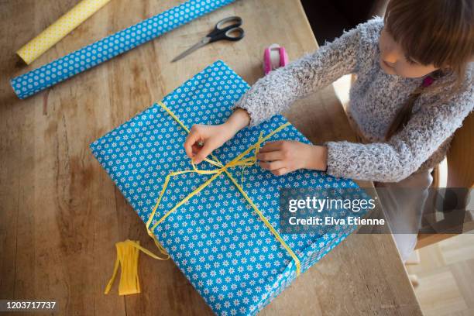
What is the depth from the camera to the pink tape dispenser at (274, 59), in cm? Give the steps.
Edges: (284, 47), (265, 74)
True size parallel to the image plane ≈ 7.9 cm
Size in pixels = √((284 − 265)² + (74 − 47)²) = 33 px
Focal length ≈ 350 px
Depth = focal length × true size / size in pixels = 350 × 7.9 / 33 = 83.8 cm
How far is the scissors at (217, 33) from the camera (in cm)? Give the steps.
Edges: (171, 60), (244, 36)
True size parallel to the image plane ≈ 19.9 cm
Size in pixels = √((244 − 171)² + (60 − 36)²) = 77 px
Depth = focal length × true size / size in pixels = 350 × 19.9 / 77 = 90.5 cm
